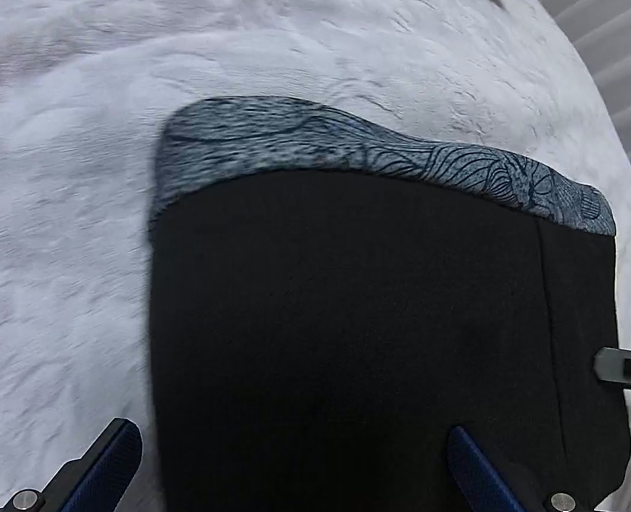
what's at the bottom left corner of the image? It's a gripper finger with a dark blue pad.
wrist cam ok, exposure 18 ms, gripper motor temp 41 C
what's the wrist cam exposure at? 18 ms
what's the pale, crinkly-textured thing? It looks like a soft, plush blanket or sheet.
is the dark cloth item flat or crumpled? Flat
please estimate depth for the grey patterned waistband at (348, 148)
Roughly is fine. 155 mm
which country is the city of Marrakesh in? Morocco
